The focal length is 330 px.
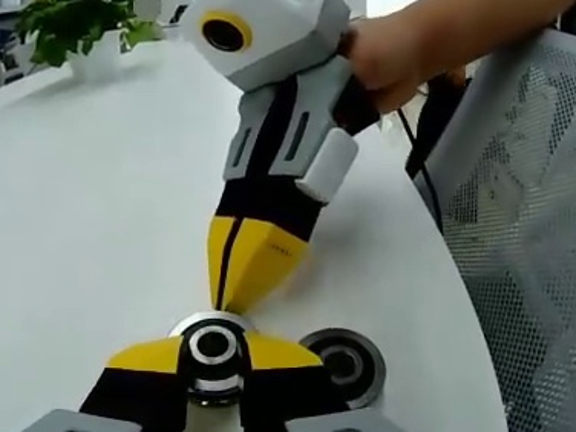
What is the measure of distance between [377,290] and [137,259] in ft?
0.478

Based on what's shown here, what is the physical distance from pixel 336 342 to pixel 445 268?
0.110 metres

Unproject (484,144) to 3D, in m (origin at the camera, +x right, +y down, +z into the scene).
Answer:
(0.173, -0.055, 0.238)

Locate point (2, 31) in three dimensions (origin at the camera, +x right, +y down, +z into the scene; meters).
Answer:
(-2.483, -1.652, 1.683)

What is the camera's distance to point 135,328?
14.3cm

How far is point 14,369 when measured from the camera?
0.103m

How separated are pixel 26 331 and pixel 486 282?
0.930ft

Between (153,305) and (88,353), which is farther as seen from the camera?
(153,305)

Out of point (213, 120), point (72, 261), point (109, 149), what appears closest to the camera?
point (72, 261)

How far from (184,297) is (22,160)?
0.304 m

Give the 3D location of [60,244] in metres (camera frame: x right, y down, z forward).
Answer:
(-0.155, 0.023, 0.184)

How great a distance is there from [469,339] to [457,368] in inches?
0.86

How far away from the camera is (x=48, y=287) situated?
0.152m

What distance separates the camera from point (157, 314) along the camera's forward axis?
0.153 m

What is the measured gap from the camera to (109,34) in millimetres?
610

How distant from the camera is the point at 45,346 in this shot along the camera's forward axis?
0.120 meters

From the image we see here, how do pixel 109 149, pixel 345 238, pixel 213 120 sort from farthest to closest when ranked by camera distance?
1. pixel 213 120
2. pixel 109 149
3. pixel 345 238

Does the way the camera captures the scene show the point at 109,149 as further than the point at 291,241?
Yes

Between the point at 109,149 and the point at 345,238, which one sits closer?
the point at 345,238

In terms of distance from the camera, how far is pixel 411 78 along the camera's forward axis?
190 mm

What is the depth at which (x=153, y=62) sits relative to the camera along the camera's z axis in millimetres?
864

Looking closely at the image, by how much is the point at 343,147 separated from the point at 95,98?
0.564 m

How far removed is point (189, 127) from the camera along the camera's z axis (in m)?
0.373
